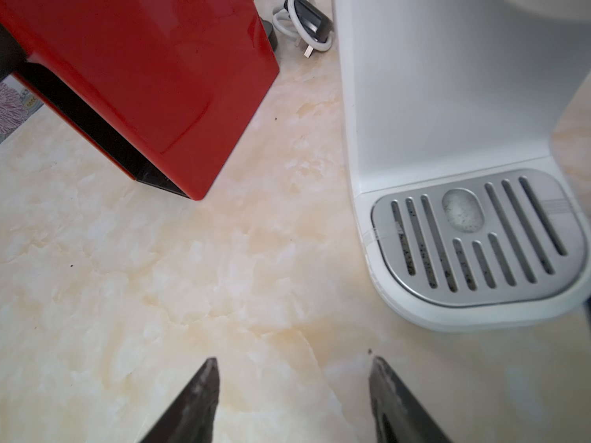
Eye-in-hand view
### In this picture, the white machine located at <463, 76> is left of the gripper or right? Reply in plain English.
For alignment with the white machine located at <463, 76>, the direction of travel is right.

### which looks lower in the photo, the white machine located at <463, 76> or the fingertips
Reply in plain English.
In the photo, the fingertips appear lower than the white machine located at <463, 76>.

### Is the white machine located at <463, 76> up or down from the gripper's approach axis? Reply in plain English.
For pointing at the white machine located at <463, 76>, the required vertical shift in the end effector's frame is up.

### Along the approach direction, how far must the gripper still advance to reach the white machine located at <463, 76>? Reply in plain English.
Moving straight along its axis, the tool tip reaches the level of the white machine located at <463, 76> after 8.5 cm.

